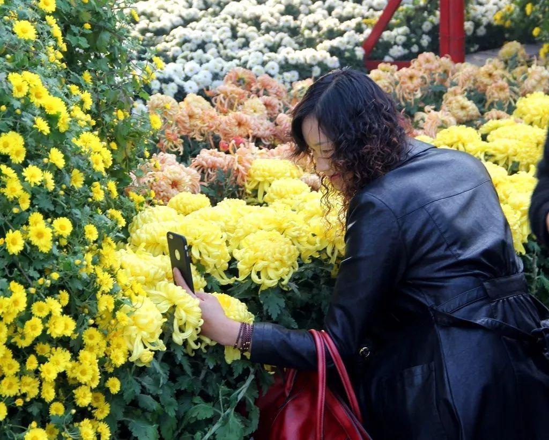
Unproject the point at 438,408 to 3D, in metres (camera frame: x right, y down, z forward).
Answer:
(0.43, 0.49, 1.80)

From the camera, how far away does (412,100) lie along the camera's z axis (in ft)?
14.1

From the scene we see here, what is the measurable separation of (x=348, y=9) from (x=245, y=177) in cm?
463

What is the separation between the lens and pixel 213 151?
3053mm

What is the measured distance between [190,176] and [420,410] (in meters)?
1.35

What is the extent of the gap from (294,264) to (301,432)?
0.52m

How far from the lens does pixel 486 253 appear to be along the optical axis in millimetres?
1907

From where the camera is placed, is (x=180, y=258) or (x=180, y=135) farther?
(x=180, y=135)

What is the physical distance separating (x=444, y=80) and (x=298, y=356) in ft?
10.6

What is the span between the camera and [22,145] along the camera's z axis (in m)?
1.41

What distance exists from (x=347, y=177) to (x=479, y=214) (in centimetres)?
39

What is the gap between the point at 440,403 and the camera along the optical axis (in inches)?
70.9

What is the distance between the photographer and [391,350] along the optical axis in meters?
1.96

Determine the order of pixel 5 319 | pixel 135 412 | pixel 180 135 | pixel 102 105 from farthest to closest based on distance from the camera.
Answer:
1. pixel 180 135
2. pixel 102 105
3. pixel 135 412
4. pixel 5 319

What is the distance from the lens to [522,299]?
2.00 metres

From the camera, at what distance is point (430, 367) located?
184 cm

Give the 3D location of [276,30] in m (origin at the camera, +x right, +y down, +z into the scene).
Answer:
(0.02, -1.75, 6.41)

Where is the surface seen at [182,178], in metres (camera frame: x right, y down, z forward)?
(-0.36, -0.16, 2.70)

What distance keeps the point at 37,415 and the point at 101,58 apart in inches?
41.0

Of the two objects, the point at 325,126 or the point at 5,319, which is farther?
the point at 325,126

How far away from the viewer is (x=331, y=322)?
188cm

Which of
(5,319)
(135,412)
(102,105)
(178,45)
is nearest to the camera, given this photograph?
(5,319)

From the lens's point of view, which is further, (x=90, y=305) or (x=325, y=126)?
(x=325, y=126)
